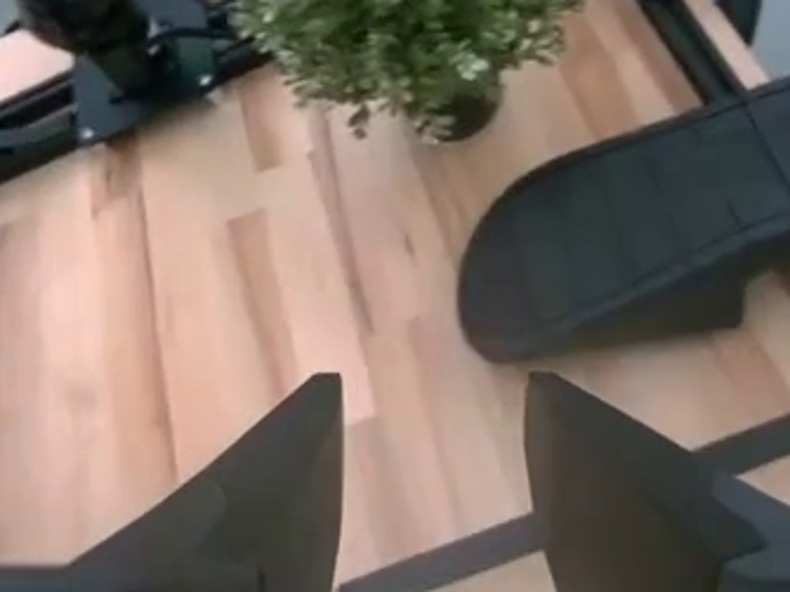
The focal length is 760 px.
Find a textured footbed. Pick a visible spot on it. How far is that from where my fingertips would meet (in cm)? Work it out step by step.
Where the fingertips would meet: pixel (443, 395), depth ≈ 10.9 cm
Textured footbed: pixel (663, 213), depth ≈ 39.2 cm
Forward = object depth - fingertip depth = 39.2 - 10.9 = 28.3 cm
Right of the fingertips ≈ 14.1 cm
Down from the fingertips ≈ -4.5 cm
Straight-line distance = √(forward² + right² + down²) = √(28.3² + 14.1² + (-4.5)²) = 31.9 cm
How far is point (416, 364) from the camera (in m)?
0.463
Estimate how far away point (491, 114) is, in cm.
52.3
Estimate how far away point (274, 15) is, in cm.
38.7
